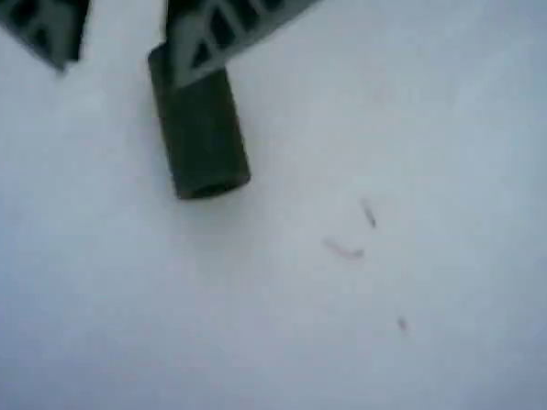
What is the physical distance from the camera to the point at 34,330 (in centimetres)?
24.2

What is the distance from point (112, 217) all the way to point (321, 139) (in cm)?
12.5

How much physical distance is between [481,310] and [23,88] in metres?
0.287

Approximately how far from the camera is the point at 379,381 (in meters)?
0.251

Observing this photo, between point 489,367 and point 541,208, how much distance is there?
0.100m

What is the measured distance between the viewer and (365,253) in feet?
0.785

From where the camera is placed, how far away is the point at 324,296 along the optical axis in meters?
0.242

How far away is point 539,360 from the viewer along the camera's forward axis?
0.821ft

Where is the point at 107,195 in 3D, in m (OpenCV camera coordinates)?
(-0.092, -0.005, 0.233)

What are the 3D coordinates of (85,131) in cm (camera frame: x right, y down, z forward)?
(-10.2, -4.0, 22.7)

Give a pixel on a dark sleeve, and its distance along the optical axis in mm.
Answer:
(197, 137), 185 mm

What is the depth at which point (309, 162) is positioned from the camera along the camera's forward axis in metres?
0.231

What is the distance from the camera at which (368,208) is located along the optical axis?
0.774 feet

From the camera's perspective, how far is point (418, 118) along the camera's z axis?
0.754 feet

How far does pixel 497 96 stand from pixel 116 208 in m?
0.221
